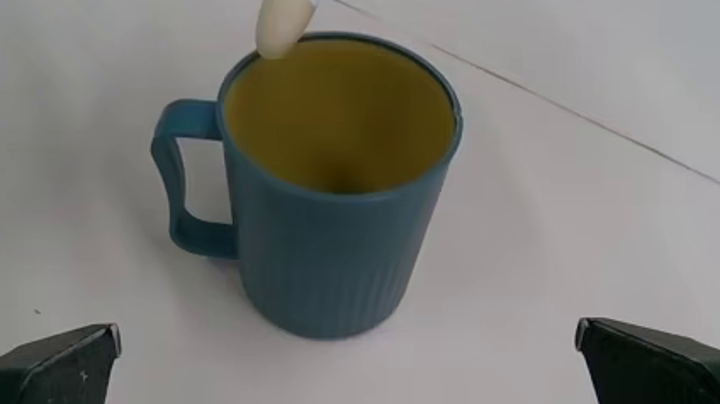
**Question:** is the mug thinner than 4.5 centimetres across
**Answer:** no

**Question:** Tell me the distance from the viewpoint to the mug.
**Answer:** 24.2 centimetres from the camera.

